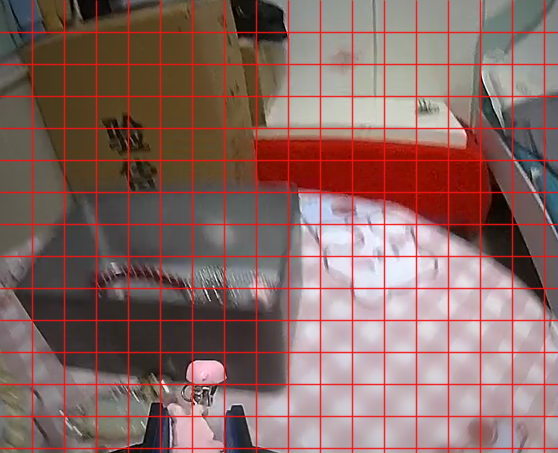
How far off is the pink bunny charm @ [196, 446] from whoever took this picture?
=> ~11.8 centimetres.
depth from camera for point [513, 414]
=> ~19.1 centimetres.
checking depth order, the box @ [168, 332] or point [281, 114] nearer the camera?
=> The box @ [168, 332].
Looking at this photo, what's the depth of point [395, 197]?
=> ~136.1 centimetres.
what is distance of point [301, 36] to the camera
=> ~143.6 centimetres.
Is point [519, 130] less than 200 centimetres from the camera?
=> Yes.
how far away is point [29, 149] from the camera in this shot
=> ~91.0 centimetres.
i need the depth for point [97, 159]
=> ~99.3 centimetres.
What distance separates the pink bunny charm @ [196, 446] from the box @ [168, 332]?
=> ~8.1 centimetres.
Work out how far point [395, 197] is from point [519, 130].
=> ~47.3 centimetres.
